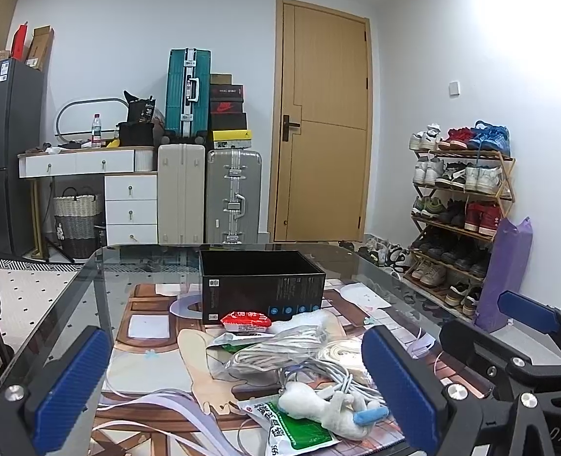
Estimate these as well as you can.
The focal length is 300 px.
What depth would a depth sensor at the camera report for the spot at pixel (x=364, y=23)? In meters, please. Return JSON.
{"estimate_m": 2.34}
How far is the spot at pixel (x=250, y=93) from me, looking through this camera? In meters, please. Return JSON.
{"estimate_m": 2.22}
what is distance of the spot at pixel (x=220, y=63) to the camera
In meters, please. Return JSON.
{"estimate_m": 2.08}
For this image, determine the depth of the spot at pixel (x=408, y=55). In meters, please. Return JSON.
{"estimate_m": 2.07}
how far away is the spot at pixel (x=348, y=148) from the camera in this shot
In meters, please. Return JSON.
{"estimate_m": 2.57}
